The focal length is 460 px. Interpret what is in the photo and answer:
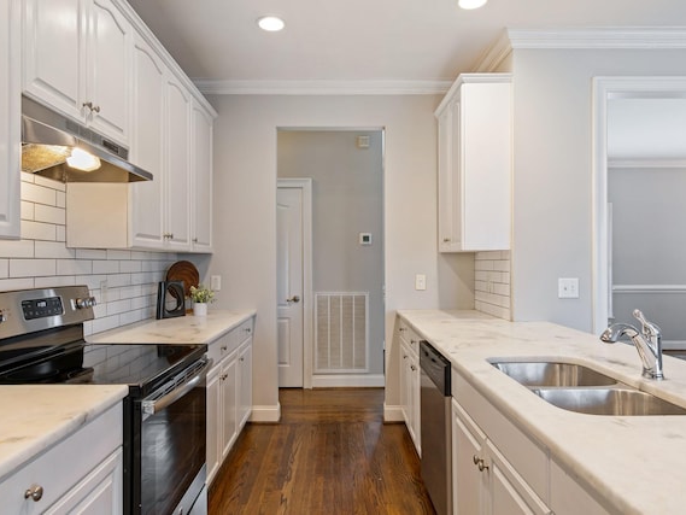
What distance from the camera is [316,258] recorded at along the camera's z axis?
460 cm

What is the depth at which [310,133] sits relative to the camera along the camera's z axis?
14.9 ft

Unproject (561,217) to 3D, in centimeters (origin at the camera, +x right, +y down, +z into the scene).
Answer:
(128, -23, 274)

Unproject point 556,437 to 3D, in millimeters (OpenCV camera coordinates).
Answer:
(459, 387, 1000)

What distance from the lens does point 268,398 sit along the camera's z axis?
3518mm

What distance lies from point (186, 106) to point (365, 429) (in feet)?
8.32

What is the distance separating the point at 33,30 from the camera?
1425 millimetres

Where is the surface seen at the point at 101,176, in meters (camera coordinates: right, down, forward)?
(-1.05, -0.35, 1.99)

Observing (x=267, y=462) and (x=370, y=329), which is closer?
(x=267, y=462)

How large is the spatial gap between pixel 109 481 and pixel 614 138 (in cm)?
606

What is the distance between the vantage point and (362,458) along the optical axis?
2.89 m

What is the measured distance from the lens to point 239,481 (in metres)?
2.58

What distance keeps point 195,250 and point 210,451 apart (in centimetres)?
130

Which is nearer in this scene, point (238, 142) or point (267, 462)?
point (267, 462)

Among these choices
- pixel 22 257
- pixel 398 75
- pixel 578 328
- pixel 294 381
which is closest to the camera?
pixel 22 257

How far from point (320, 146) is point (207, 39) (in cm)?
192

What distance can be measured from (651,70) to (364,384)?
11.0 feet

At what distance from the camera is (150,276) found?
2.99 m

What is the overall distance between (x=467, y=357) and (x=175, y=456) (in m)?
1.16

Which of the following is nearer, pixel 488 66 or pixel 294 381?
pixel 488 66

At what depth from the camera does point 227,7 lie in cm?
241

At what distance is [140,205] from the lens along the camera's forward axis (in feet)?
7.23

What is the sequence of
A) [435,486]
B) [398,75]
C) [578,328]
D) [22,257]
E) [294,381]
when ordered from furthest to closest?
[294,381], [398,75], [578,328], [435,486], [22,257]
